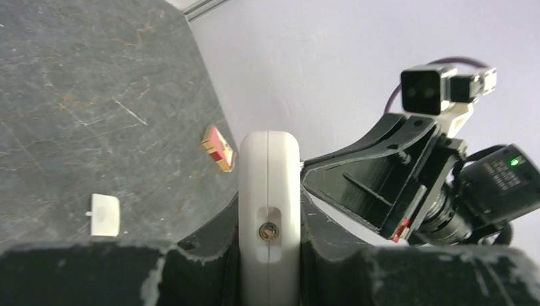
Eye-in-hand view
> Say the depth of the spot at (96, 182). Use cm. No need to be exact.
35 centimetres, roughly.
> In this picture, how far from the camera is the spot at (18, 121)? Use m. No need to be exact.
0.29 metres.
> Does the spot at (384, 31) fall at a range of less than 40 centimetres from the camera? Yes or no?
no
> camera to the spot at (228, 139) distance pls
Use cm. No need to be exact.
Roughly 78 centimetres.
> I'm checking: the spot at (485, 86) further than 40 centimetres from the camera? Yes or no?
no
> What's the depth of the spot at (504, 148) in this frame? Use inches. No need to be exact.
10 inches from the camera.
